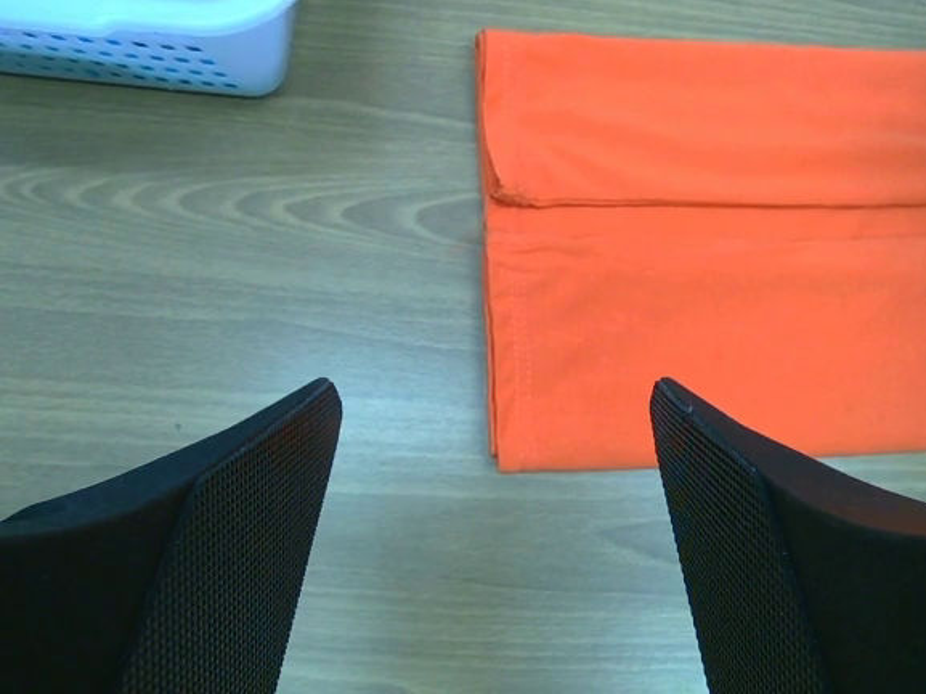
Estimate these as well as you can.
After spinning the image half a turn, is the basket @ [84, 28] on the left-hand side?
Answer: No
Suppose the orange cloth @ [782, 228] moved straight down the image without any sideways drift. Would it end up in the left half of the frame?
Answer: No
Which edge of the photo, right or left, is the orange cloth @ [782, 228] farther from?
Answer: Left
